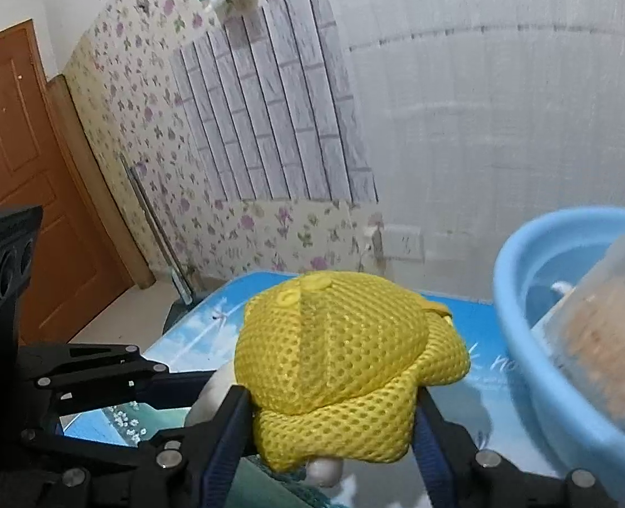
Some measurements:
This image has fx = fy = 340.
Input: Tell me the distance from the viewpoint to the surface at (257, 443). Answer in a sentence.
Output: It's 3.9 inches away.
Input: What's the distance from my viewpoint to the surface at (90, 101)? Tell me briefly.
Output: 54.8 inches or so.
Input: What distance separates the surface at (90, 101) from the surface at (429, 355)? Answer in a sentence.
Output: I get 77.5 inches.
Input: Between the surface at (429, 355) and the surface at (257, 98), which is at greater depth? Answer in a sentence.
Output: The surface at (257, 98) is further away.
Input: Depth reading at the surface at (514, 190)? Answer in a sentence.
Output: I'd estimate 25.4 inches.
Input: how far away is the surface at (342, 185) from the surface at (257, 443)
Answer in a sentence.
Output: That's roughly 33.8 inches.
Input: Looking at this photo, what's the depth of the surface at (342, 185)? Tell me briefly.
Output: Somewhere near 36.0 inches.
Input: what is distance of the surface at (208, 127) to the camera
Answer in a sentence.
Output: Its depth is about 41.9 inches.
